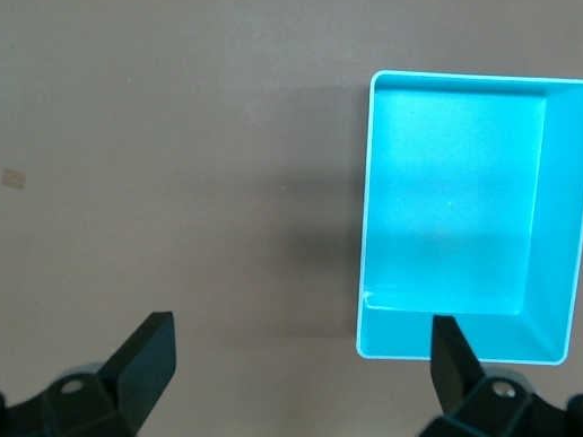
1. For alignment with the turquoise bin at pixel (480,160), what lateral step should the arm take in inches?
7.8 inches to the right to line up with the turquoise bin.
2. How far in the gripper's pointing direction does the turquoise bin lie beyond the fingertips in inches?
Still 15.5 inches.
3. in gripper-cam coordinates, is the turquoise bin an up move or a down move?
Shift up, then it points at the turquoise bin.
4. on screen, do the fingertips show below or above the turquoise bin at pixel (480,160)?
In the camera image, the fingertips are below the turquoise bin at pixel (480,160).
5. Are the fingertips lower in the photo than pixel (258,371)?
No.
